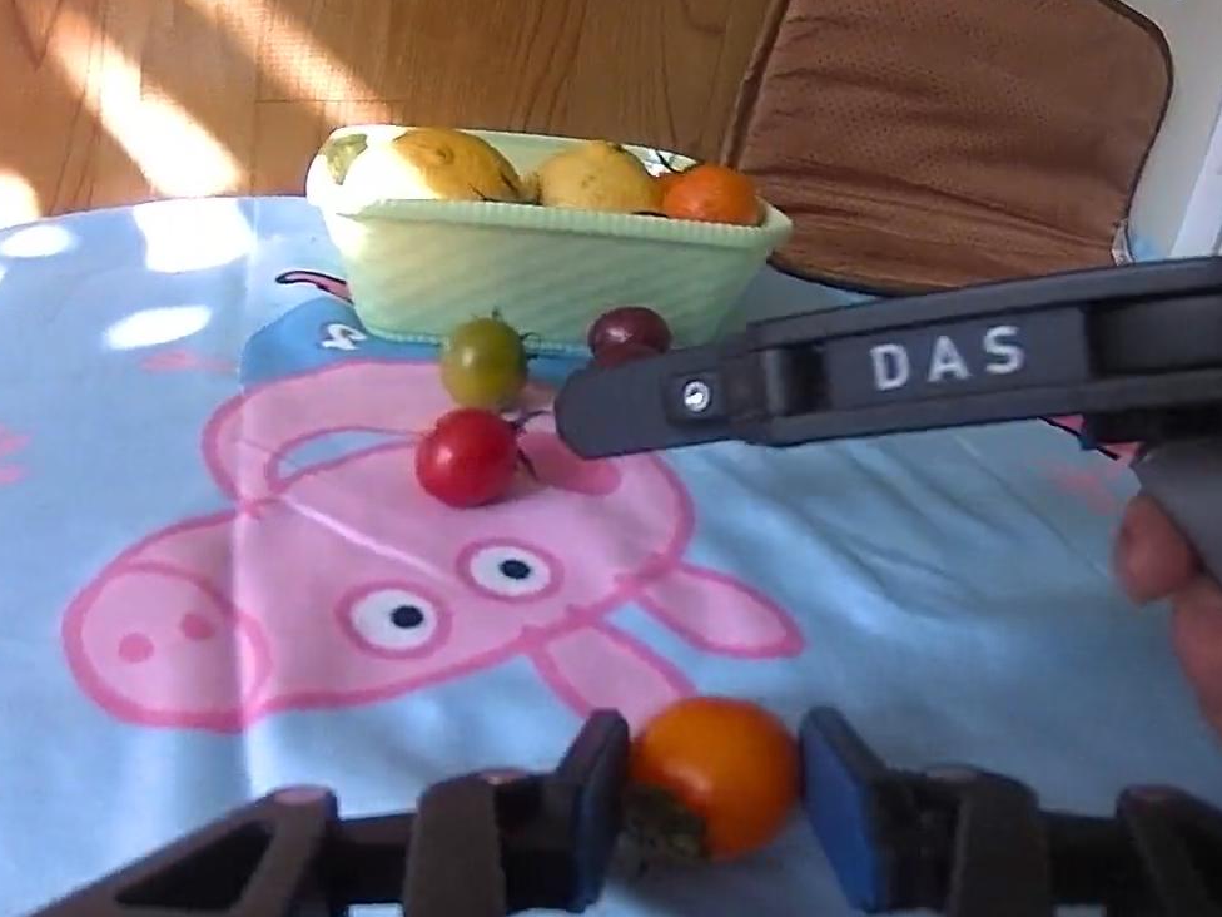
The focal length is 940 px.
[INFO] farther item, the red cherry tomato at pixel 466,460 vs the brown seat cushion at pixel 953,114: brown seat cushion
[INFO] the red cherry tomato at pixel 466,460 → the brown seat cushion at pixel 953,114 length (centimeters): 50
